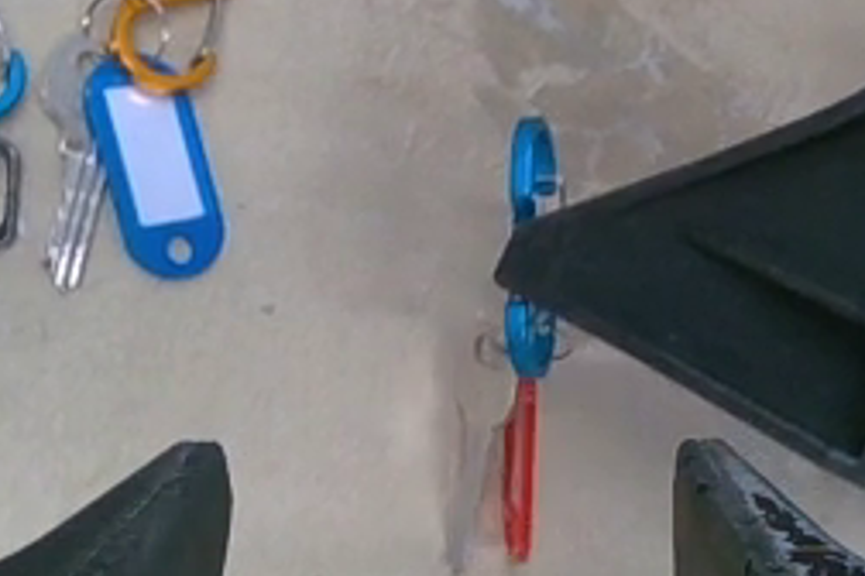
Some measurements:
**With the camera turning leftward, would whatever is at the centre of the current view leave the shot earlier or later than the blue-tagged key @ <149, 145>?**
earlier

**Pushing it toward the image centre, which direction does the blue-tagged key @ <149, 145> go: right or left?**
right

